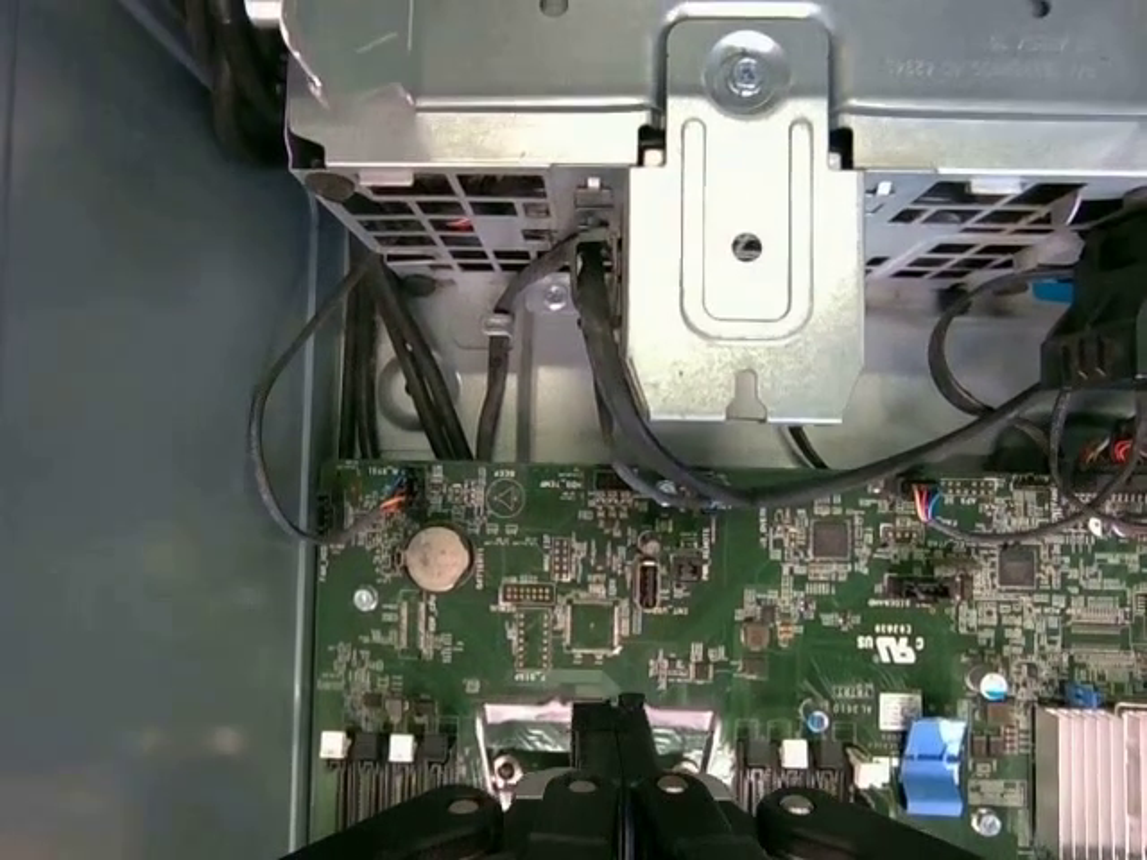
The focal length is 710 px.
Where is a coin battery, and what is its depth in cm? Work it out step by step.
Location: (436, 558)
Edges: (414, 536), (461, 583)
Apparent span = sqrt((461 - 414)**2 + (583 - 536)**2) = 66 px
Physical span ~ 2.0 cm
Distance from the camera = focal length * physical span / apparent span = 710 * 2.0 / 66 = 21.5 cm
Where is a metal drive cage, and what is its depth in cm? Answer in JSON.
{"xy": [742, 233], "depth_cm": 14.5}
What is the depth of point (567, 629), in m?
0.224
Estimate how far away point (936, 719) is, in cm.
21.0
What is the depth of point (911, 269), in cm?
21.8
